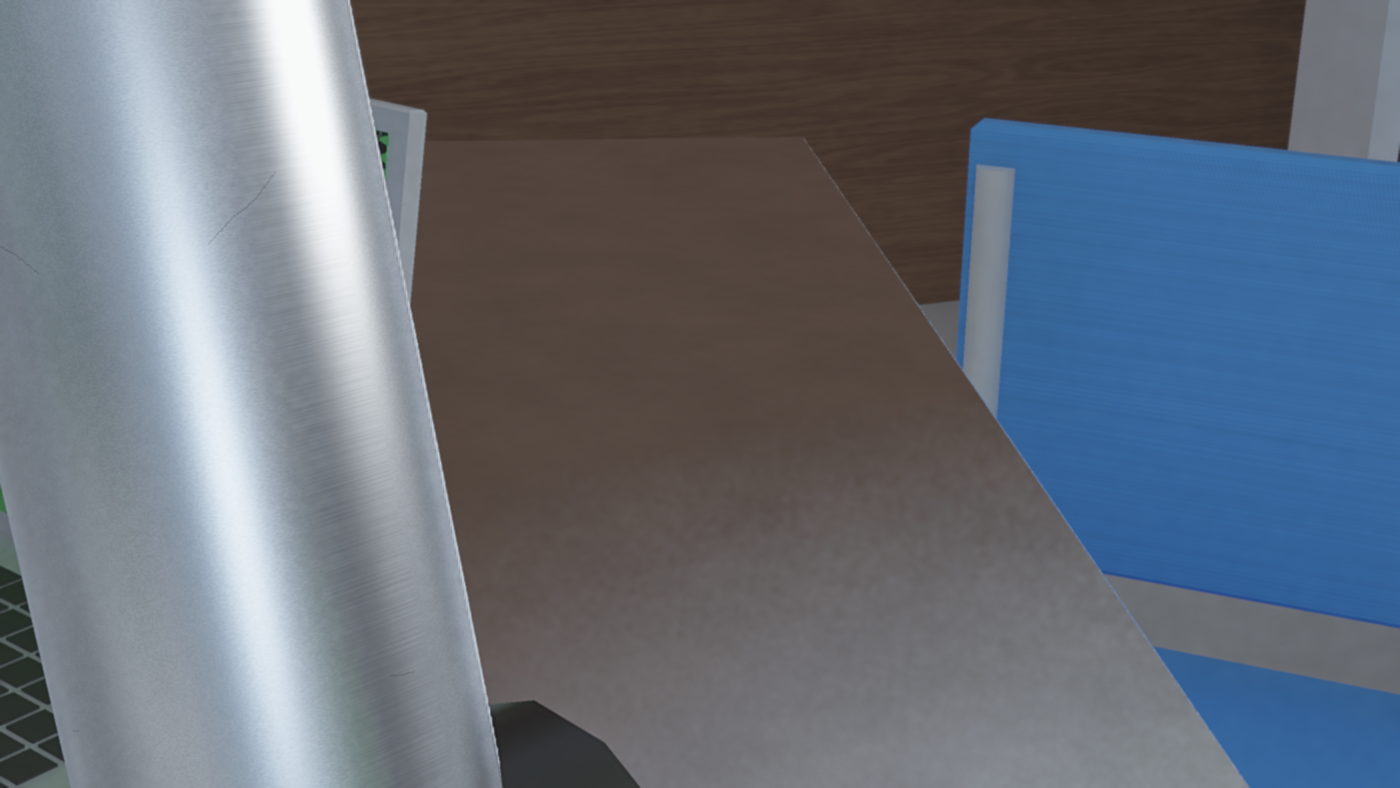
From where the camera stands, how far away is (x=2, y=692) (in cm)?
72.8

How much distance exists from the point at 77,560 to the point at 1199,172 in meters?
1.161

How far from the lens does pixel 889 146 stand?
3.622m

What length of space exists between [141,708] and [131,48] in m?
0.106

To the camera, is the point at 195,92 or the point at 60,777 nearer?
the point at 195,92

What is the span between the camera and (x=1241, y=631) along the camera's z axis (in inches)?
100.50

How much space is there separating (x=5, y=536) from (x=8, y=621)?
0.083 m

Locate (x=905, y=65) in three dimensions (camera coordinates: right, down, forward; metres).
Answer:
(0.364, -0.582, 3.579)

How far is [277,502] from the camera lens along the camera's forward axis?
32.5cm

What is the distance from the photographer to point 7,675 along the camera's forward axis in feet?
2.426

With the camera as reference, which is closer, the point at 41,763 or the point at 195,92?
the point at 195,92

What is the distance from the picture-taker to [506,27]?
3.276 metres

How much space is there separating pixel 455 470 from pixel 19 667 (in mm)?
260

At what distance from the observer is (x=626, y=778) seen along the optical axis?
378mm

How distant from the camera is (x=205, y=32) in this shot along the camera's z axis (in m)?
0.315

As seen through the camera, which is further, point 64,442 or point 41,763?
point 41,763

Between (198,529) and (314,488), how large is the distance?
0.019 metres

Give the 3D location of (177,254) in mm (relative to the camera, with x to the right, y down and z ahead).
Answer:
(-82, -22, 316)

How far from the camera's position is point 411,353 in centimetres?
34.9

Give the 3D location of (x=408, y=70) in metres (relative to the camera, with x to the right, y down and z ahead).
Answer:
(-0.467, -0.518, 3.238)

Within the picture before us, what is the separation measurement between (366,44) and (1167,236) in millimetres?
2031
